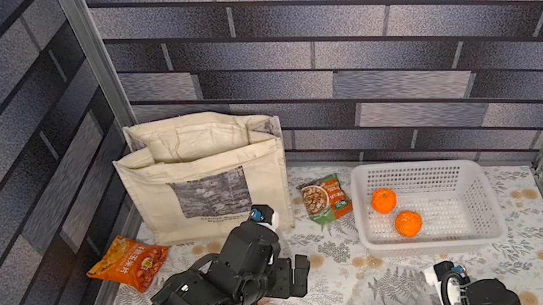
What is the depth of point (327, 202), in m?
1.133
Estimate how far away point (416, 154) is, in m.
1.265
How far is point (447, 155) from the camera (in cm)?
126.9
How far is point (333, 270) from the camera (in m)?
1.015
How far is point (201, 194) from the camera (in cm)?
93.9
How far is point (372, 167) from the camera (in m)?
1.099
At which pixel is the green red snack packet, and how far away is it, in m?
(325, 201), 1.136 m
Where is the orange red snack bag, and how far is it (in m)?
(132, 263), 0.970 m
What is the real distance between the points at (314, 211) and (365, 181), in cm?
15.8
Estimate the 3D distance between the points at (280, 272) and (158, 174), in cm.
38.6
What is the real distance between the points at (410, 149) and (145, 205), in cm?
75.1
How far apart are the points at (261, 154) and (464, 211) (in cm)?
57.6
